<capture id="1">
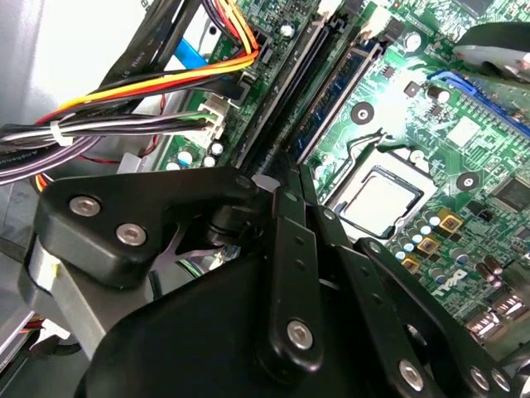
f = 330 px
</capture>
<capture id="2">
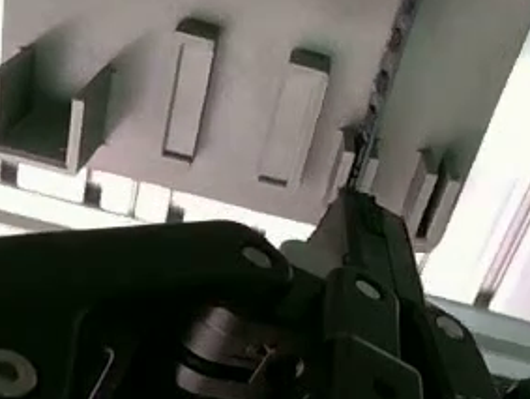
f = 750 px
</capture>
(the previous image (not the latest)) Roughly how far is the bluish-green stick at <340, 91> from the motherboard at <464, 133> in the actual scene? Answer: 8.0 cm.
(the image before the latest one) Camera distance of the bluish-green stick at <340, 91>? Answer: 14.1 cm.
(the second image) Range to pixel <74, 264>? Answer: 9.7 cm.
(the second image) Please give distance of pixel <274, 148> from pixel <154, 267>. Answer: 22.4 cm.
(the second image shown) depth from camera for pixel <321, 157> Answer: 33.3 cm.
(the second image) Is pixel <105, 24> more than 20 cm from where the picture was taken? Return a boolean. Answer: True
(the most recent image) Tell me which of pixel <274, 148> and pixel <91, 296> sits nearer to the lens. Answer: Pixel <91, 296>.
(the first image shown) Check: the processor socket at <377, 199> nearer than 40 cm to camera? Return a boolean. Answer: True
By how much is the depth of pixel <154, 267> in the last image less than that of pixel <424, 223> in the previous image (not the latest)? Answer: 8.9 cm.
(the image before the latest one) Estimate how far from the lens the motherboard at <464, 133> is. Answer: 17.2 cm.
